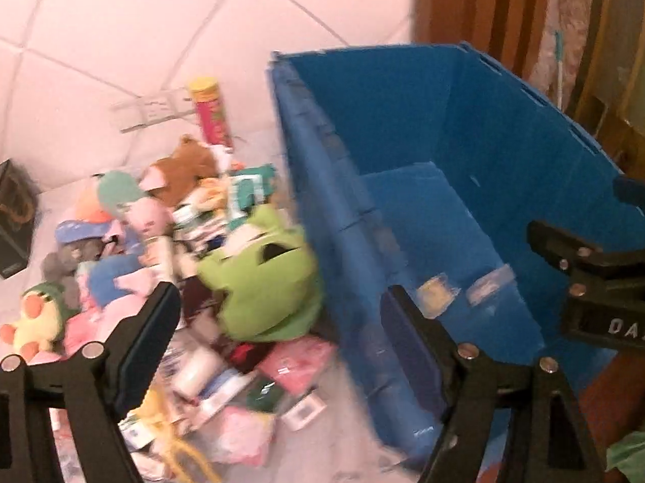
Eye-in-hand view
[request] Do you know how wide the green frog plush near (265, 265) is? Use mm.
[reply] That'd be about 111 millimetres.
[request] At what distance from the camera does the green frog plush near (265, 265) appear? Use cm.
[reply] 34.5 centimetres, roughly.
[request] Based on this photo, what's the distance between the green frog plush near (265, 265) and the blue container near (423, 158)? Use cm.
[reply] About 52.6 centimetres, straight-line.
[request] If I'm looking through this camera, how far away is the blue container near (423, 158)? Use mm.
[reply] 682 millimetres from the camera.
